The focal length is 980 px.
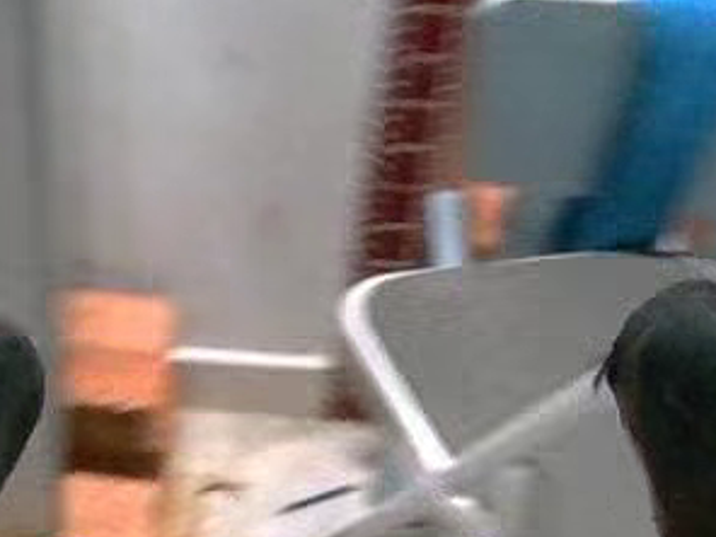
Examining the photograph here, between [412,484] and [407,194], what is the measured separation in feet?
1.595

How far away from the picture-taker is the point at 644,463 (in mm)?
103

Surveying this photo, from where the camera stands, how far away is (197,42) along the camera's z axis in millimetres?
968

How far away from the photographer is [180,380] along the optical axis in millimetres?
1182

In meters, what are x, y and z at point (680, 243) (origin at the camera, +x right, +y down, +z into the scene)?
(0.285, -0.022, 0.917)

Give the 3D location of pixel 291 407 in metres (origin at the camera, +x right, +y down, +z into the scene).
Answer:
(-0.086, 0.175, 1.220)

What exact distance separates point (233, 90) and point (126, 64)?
0.368 feet

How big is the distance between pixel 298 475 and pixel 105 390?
0.317m

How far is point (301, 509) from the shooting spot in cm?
111.6

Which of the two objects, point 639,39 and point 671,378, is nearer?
point 671,378

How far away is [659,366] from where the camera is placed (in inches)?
3.90

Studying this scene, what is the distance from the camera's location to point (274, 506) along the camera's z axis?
1.113m

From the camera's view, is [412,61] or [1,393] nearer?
[1,393]

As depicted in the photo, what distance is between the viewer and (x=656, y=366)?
10.0 centimetres

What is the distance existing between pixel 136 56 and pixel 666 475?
3.071 ft

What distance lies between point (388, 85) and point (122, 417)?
1.395 feet

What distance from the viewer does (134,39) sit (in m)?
0.958

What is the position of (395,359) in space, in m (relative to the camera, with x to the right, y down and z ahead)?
(0.026, 0.068, 0.743)

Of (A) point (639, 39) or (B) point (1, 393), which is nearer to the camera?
(B) point (1, 393)

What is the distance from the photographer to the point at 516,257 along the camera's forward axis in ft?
3.126
